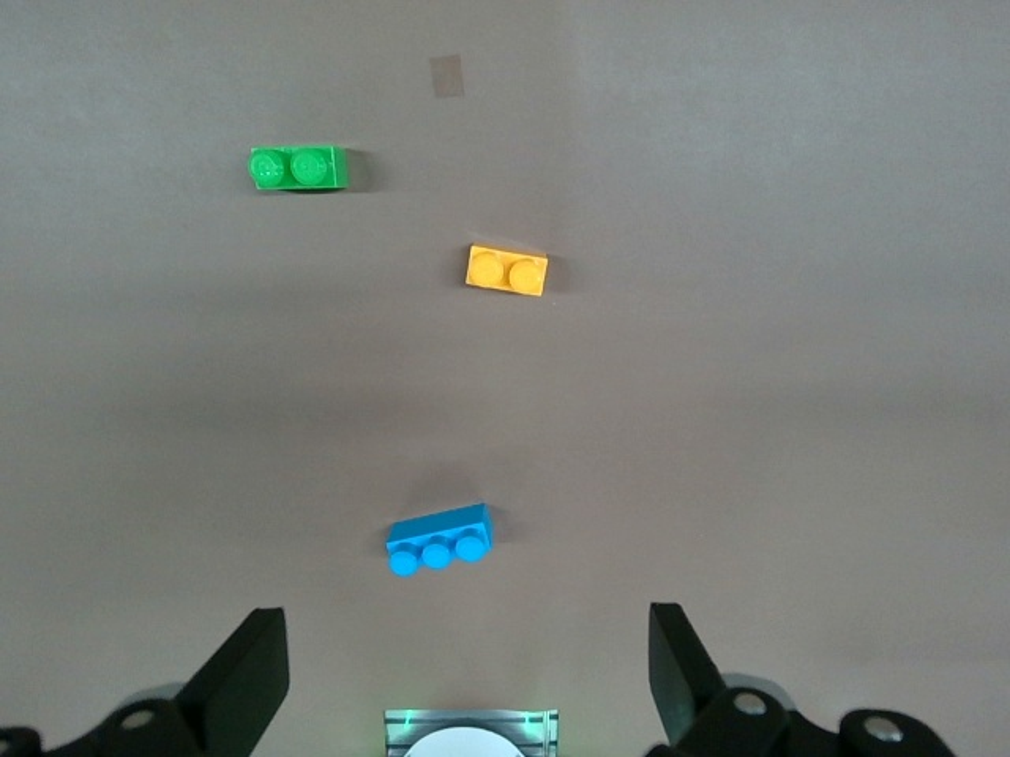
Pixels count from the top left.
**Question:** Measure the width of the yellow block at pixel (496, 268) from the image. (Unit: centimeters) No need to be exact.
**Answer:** Approx. 3cm

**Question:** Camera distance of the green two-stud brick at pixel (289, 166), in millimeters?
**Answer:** Approx. 457mm

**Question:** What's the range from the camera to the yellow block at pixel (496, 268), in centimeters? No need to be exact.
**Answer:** Approx. 49cm

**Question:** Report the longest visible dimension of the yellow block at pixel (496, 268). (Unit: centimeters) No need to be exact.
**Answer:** Approx. 6cm

